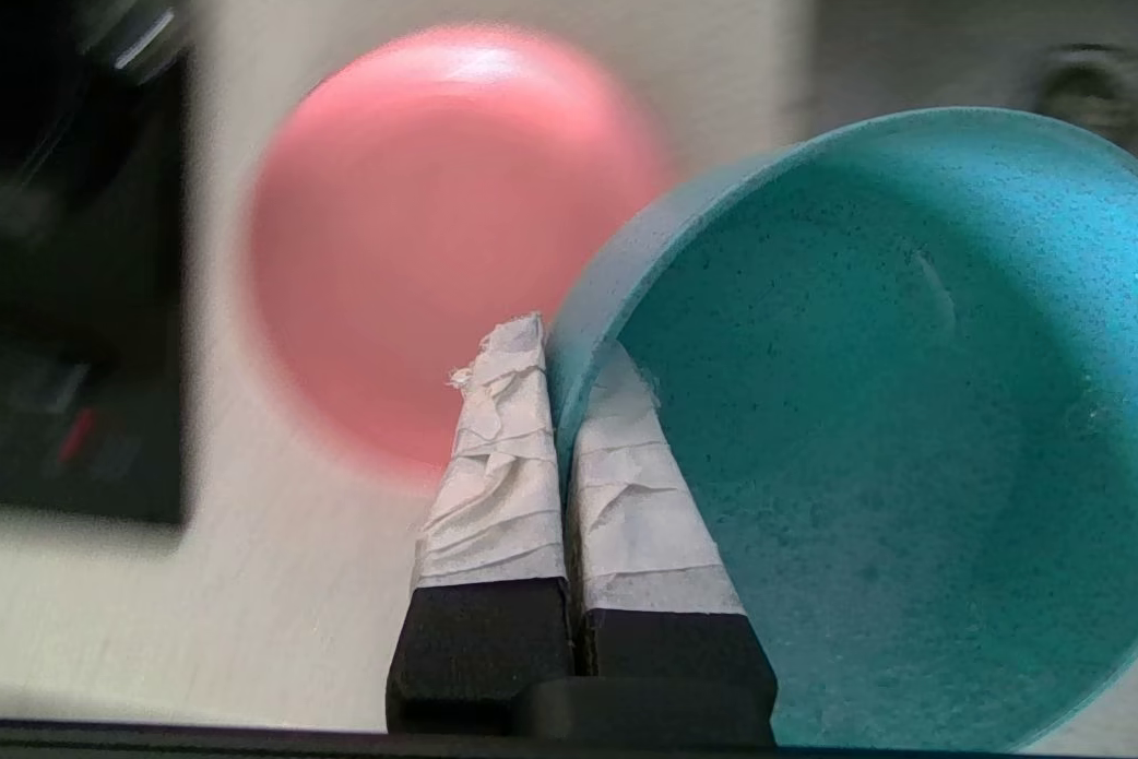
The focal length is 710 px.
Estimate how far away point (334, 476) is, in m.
0.369
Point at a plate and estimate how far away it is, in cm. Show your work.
Position in the image: (434, 236)
Edge pixels: (293, 386), (562, 44)
Apparent span = sqrt((562 - 293)**2 + (386 - 44)**2) = 435 px
Real span ~ 19.8 cm
Depth = focal length * real span / apparent span = 710 * 19.8 / 435 = 32.3 cm
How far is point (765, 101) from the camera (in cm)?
31.4
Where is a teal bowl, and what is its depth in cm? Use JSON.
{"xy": [880, 433], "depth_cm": 18.5}
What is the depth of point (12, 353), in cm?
37.9
